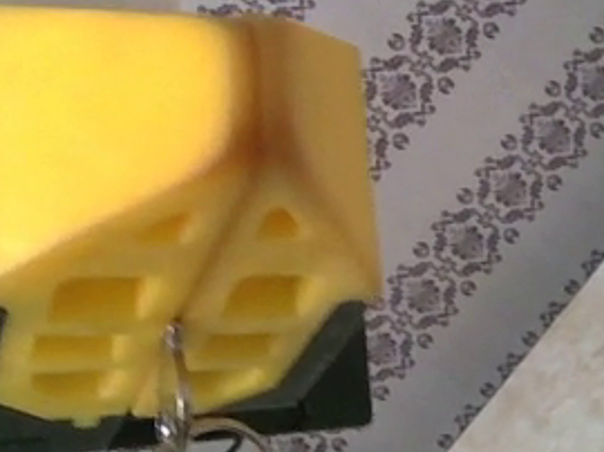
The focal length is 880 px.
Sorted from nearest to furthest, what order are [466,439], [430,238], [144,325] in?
1. [144,325]
2. [466,439]
3. [430,238]

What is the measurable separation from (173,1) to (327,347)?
0.272 ft

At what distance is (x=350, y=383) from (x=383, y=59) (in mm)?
591

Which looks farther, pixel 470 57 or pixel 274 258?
pixel 470 57

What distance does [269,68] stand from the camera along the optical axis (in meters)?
0.081

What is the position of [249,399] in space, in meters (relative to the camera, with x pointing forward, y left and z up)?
(0.126, 0.007, -0.024)

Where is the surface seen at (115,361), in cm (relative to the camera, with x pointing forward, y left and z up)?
(10.7, 2.3, -1.6)

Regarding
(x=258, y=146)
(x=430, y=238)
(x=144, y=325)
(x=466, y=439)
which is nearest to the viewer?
(x=258, y=146)

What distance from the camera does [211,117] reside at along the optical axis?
3.16 inches

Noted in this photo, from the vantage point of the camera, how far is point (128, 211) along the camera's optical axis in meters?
0.082

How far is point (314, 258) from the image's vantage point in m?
0.097

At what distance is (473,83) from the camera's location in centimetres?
74.1

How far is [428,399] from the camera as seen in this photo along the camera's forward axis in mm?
788

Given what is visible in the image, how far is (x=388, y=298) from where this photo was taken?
0.765 meters

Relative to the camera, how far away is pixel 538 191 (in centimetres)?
76.8

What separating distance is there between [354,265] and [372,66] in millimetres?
641

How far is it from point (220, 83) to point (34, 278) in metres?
0.027

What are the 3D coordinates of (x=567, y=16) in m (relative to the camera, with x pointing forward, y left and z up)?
(0.743, -0.227, 0.179)

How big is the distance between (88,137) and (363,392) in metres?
0.093

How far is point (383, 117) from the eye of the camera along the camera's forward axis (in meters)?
0.733

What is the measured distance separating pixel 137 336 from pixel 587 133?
72.2cm

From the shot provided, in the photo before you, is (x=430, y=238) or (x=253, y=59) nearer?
(x=253, y=59)

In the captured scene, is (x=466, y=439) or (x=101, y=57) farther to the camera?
(x=466, y=439)
